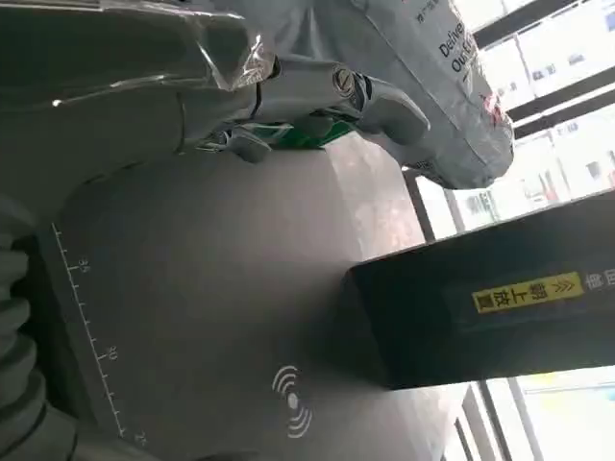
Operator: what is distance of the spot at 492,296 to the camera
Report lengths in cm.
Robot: 36.4 centimetres
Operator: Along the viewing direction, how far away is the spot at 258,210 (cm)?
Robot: 36.7 centimetres
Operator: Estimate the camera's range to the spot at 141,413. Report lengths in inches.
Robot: 8.3 inches
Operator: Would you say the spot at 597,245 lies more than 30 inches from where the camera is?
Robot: nope
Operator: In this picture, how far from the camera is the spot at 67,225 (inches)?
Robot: 8.3 inches
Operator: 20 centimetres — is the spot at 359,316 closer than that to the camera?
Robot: nope
